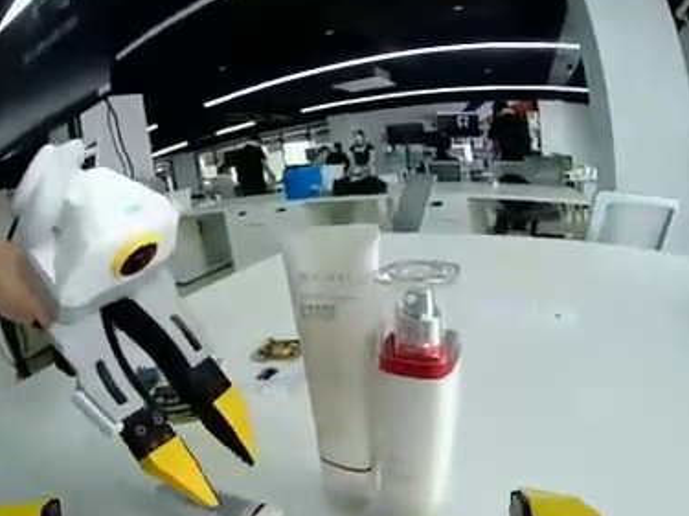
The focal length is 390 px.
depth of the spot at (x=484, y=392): 352 mm
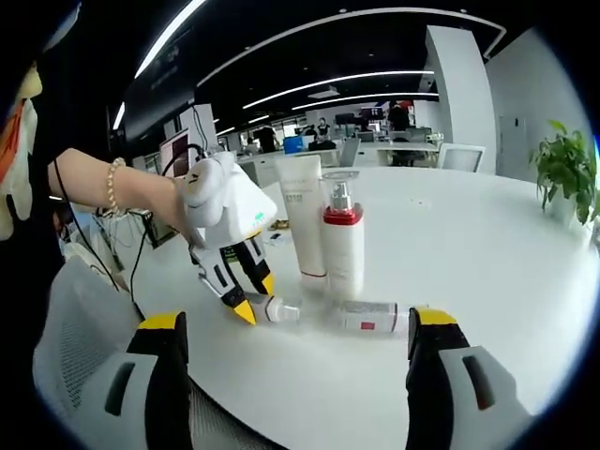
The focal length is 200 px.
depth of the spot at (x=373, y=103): 4926 mm
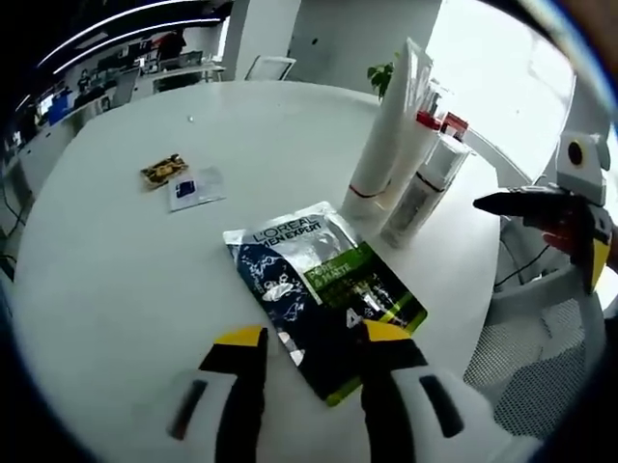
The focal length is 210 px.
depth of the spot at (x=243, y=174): 236 mm
